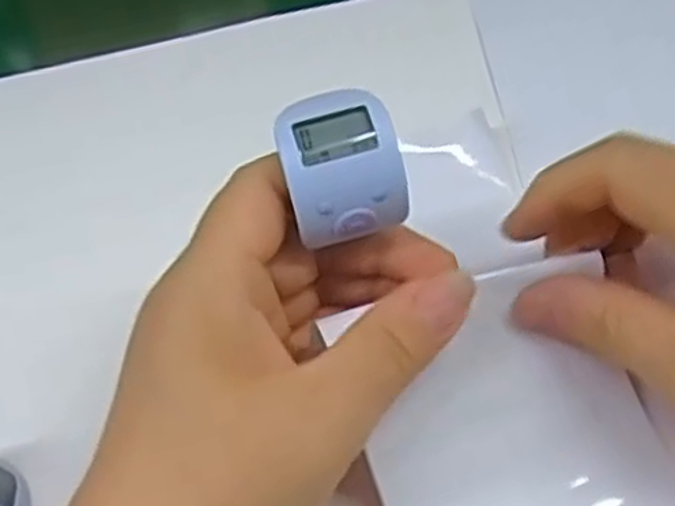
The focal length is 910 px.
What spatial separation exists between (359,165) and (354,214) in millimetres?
14

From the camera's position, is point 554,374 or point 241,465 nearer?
point 241,465

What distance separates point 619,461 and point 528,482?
2.8 centimetres

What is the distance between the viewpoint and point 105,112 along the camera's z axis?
1.354 feet

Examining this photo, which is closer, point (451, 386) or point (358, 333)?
point (358, 333)

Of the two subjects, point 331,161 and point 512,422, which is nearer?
point 331,161

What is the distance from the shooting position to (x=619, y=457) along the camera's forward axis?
26.7 cm

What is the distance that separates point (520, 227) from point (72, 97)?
235 millimetres

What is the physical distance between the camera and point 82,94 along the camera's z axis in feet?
1.350

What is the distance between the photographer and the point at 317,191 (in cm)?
23.7

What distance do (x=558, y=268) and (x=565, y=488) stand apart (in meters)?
0.064

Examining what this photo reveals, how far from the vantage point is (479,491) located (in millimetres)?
262

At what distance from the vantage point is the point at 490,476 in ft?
0.863

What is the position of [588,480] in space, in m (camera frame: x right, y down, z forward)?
(0.073, 0.067, 0.265)

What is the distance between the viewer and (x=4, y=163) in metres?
0.399

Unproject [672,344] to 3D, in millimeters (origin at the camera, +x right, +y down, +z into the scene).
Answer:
(87, 24, 235)

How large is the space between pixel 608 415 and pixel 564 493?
26mm

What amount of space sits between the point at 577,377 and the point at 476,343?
32mm

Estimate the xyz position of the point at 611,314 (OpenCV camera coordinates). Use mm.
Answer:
(75, 17, 248)

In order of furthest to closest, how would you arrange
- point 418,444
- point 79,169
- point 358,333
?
point 79,169
point 418,444
point 358,333

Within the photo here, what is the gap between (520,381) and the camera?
0.880 ft

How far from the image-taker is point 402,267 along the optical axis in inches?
10.43

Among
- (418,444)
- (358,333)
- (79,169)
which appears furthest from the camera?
(79,169)
